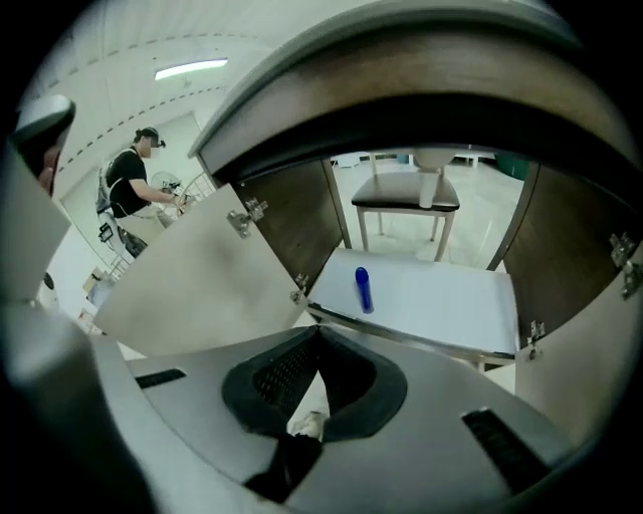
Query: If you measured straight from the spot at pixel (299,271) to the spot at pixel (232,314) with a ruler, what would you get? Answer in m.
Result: 0.254m
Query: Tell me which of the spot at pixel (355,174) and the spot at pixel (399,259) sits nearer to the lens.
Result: The spot at pixel (399,259)
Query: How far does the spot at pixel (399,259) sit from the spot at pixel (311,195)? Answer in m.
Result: 0.395m
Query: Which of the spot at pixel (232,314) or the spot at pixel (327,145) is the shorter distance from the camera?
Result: The spot at pixel (327,145)
